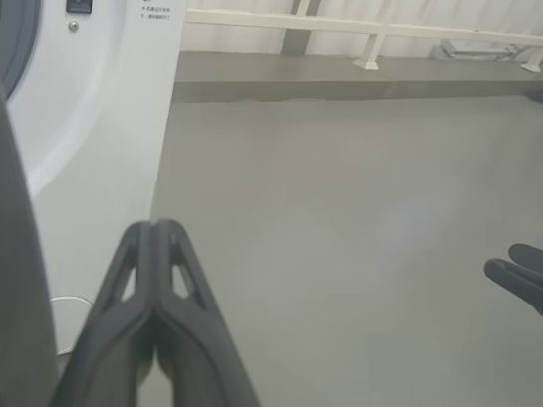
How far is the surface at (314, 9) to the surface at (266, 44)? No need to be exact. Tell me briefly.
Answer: Around 19 centimetres, point to point.
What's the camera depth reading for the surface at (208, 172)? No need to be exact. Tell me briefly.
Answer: Around 109 centimetres.
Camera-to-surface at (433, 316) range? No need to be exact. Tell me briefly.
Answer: I'd estimate 91 centimetres.
